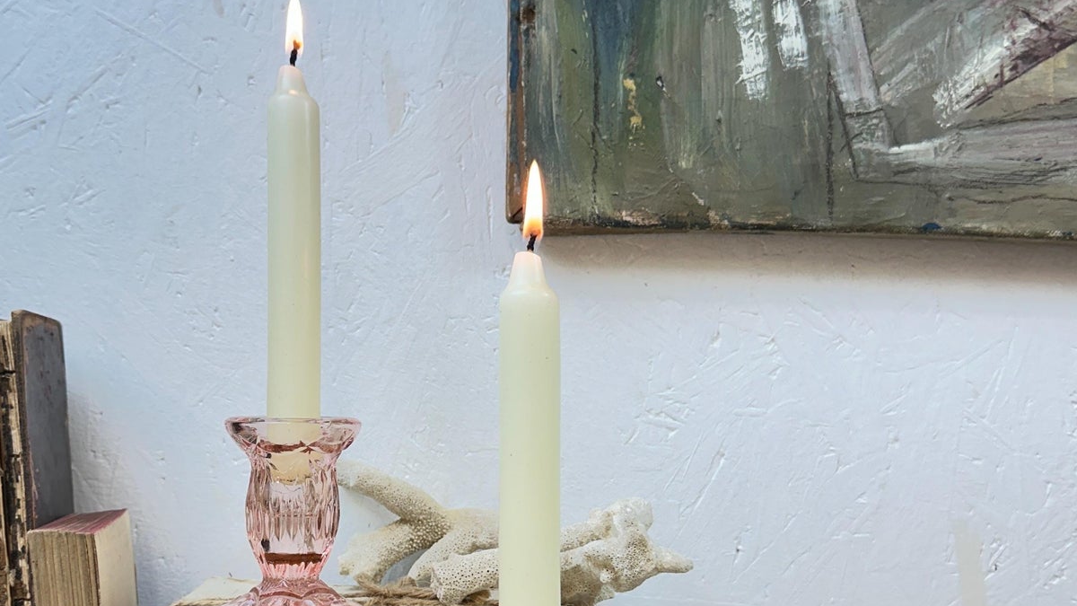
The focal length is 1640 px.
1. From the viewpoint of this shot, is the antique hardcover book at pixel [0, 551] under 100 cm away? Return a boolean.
true
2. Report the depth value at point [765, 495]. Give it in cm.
79.6
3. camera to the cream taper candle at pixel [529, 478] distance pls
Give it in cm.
55.1
